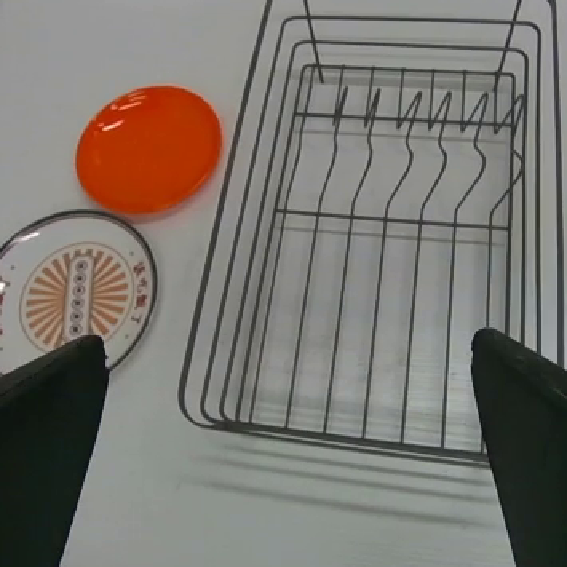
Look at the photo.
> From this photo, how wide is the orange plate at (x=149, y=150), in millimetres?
147
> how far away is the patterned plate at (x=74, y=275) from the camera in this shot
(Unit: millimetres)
596
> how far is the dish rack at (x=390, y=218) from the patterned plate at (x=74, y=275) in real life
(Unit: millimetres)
302
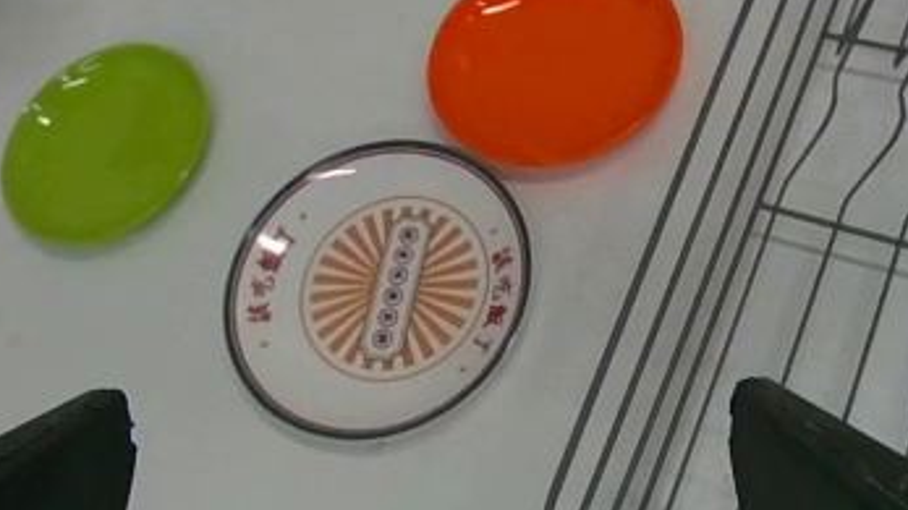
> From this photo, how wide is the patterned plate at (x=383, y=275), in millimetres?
180
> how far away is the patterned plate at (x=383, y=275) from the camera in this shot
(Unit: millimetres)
588
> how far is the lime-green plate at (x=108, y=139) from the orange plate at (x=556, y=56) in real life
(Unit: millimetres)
299
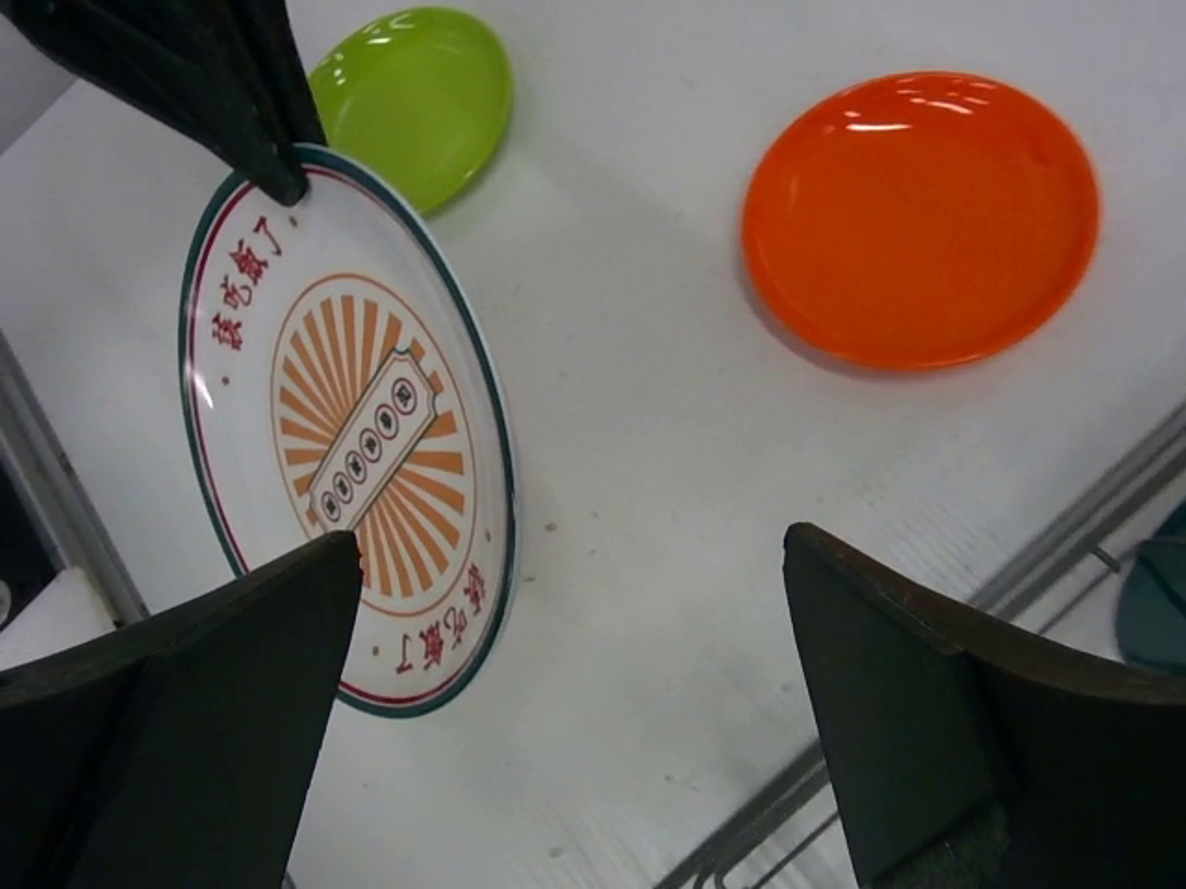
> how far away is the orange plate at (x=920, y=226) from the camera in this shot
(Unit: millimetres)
334
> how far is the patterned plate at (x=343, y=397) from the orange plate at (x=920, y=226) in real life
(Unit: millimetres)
265
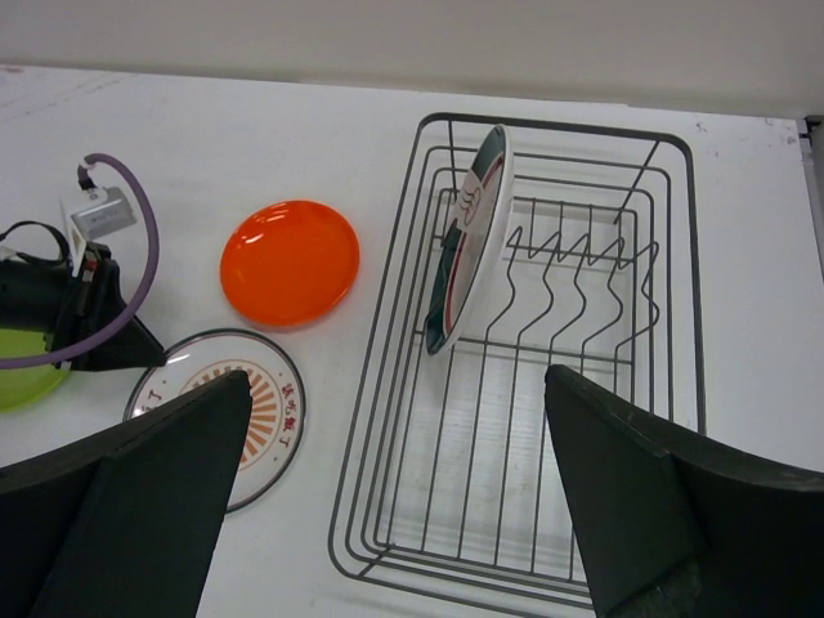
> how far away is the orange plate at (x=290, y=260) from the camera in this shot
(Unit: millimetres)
551
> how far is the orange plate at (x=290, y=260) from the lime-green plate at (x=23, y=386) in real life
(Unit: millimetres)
296
